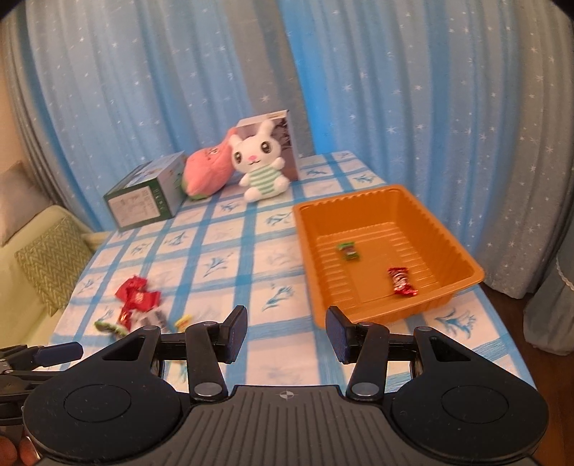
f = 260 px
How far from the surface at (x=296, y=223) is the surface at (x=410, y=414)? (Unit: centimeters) Approximately 39.2 cm.
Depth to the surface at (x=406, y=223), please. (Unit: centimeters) The surface at (x=406, y=223) sits about 43.4 cm away.
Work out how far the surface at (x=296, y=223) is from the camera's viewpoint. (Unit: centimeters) 42.9 cm or so.
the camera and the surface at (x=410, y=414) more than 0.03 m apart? yes
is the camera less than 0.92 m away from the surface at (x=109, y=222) no
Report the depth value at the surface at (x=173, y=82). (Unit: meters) It's about 0.786 m away.
